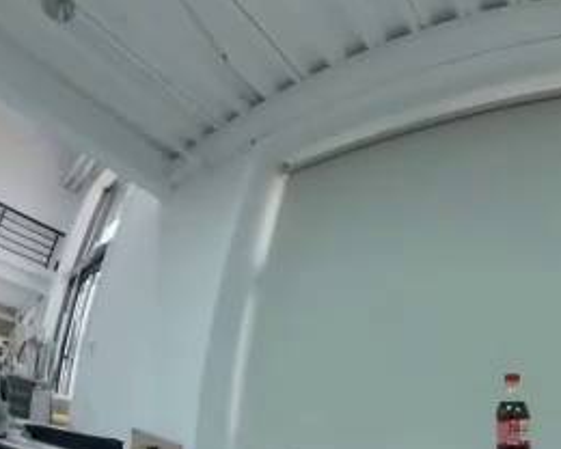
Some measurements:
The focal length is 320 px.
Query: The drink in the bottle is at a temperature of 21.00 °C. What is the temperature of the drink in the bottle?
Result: The drink is at 21.00 °C.
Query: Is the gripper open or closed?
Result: Can't tell, no gripper is visible.
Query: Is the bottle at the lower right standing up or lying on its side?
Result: The bottle is standing upright.
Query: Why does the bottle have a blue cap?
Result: Its cap is red, not blue.
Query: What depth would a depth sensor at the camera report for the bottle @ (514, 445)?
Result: 1.1 feet
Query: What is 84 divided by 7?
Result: It is 12.
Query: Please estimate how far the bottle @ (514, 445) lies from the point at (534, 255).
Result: 2.4 feet
